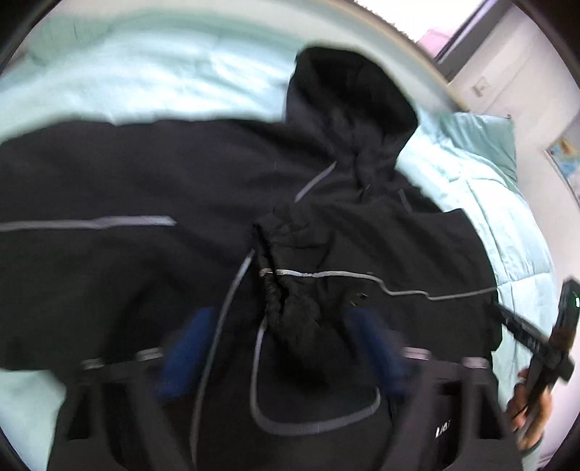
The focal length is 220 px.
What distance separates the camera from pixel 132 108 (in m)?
0.18

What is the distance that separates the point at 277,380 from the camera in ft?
0.36

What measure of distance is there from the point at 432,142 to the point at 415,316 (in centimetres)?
61.6

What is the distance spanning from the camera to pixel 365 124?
304mm

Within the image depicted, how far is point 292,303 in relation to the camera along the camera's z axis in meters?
0.13

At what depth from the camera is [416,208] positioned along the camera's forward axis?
0.26 m

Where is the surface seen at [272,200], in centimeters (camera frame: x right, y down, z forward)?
(-1.1, -3.5, 17.5)

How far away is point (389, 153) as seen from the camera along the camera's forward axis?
27.2cm

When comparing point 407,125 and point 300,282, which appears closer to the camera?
point 300,282

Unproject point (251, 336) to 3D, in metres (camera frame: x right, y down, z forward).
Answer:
(-0.020, 0.053, 0.121)

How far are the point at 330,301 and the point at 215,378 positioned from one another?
87 mm

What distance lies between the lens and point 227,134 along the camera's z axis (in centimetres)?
17.8

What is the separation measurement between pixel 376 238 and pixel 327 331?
0.10m

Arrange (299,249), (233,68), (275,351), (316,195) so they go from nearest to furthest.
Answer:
(275,351) → (299,249) → (316,195) → (233,68)

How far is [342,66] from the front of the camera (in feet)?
0.90

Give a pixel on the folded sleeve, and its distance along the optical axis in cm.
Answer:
[363, 290], 15.8 cm

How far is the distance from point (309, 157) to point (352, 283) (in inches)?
4.94

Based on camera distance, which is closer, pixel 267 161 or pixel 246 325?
pixel 246 325
